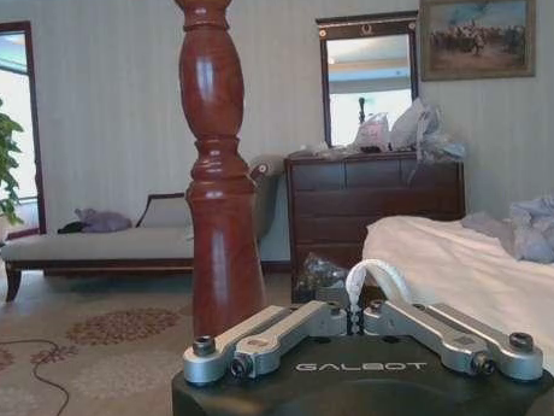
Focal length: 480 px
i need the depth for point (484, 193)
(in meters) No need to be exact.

3.3 m

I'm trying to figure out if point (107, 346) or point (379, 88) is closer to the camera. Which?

Point (107, 346)

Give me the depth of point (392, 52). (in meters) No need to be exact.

3.3 m

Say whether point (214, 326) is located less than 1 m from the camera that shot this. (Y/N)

Y

